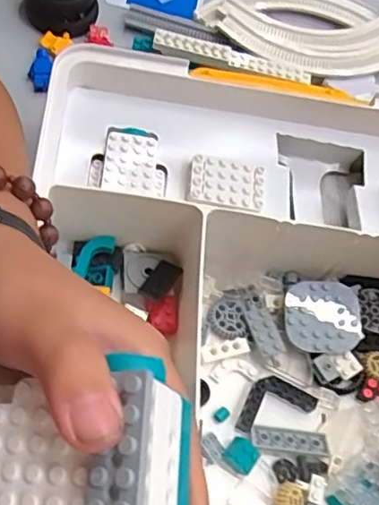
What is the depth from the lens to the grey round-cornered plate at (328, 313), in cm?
37.2
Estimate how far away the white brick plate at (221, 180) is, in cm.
34.9
